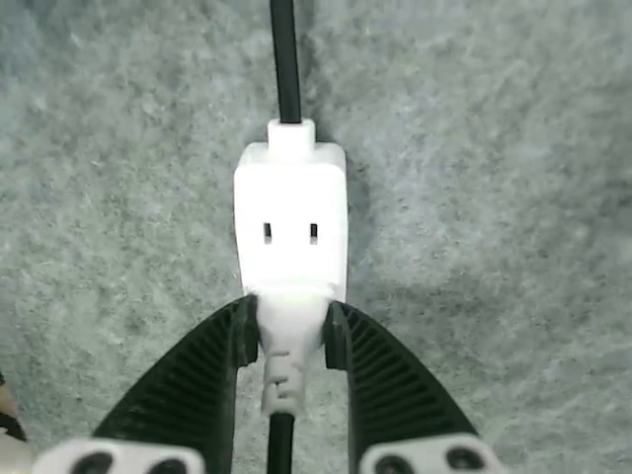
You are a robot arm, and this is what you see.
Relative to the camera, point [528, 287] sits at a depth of 144 millimeters.
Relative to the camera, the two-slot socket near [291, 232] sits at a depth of 119 millimeters.
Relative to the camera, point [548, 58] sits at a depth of 109 millimeters.
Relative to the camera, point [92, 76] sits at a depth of 121 millimeters.
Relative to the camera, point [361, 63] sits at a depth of 112 millimeters.
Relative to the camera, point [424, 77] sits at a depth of 113 millimeters.
